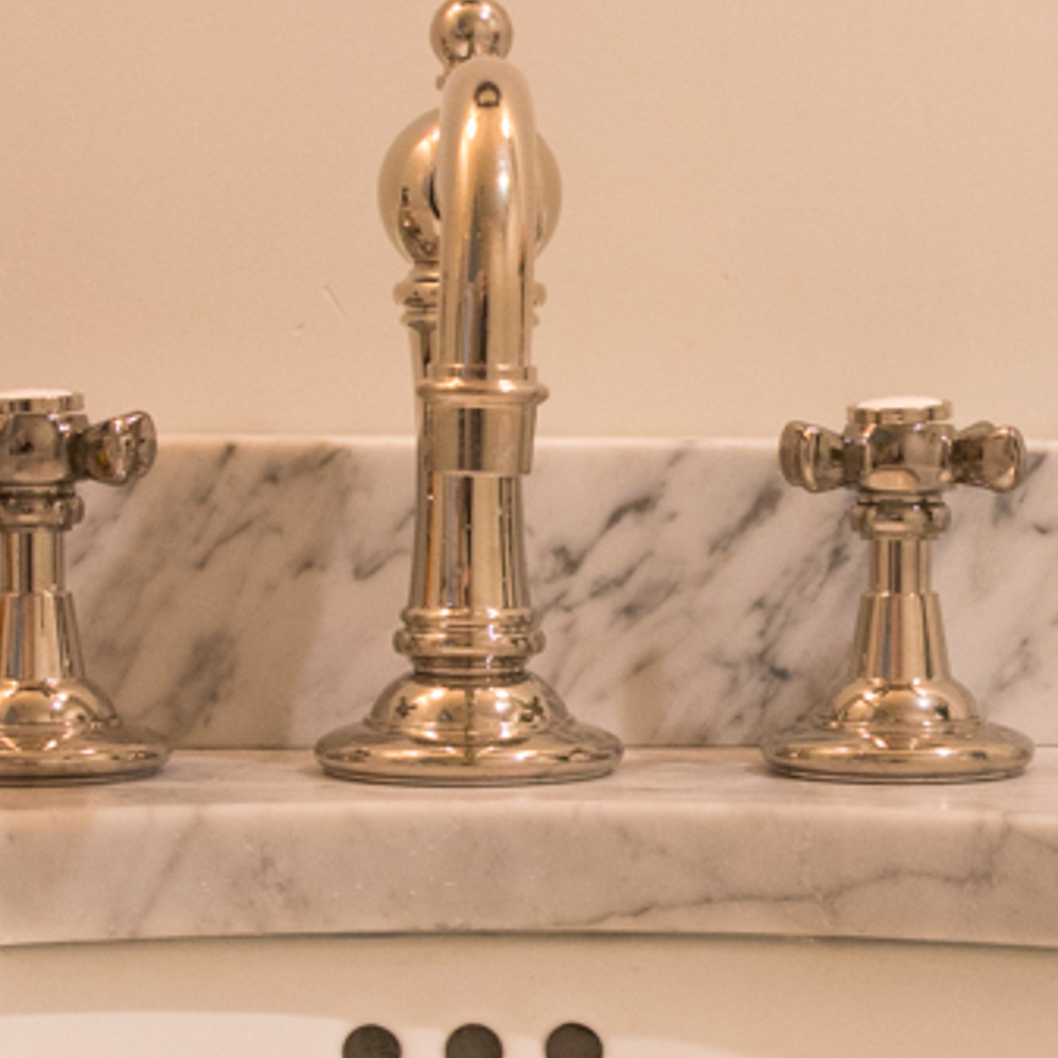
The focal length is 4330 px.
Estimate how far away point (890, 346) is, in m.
1.081
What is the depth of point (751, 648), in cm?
105.5
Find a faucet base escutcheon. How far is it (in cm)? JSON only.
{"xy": [469, 736], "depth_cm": 98.1}
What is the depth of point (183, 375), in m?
1.063
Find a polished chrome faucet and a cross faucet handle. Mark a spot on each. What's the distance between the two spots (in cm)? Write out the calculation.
Polished chrome faucet: pixel (472, 431), depth ≈ 97.6 cm
Cross faucet handle: pixel (899, 598), depth ≈ 101.5 cm
Offset in the image plane ≈ 10.2 cm
Depth offset = 101.5 - 97.6 = 3.9 cm
Distance = √(offset in the image plane² + depth offset²) = √(10.2² + 3.9²) = 10.9 cm
